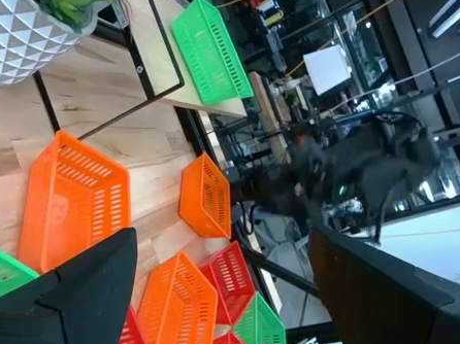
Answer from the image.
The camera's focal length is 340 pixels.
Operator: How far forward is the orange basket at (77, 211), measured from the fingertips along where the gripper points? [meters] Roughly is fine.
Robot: 0.28 m
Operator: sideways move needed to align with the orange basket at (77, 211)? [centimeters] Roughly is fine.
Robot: left: 15 cm
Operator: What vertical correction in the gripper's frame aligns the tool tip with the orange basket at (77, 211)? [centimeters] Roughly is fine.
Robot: down: 12 cm
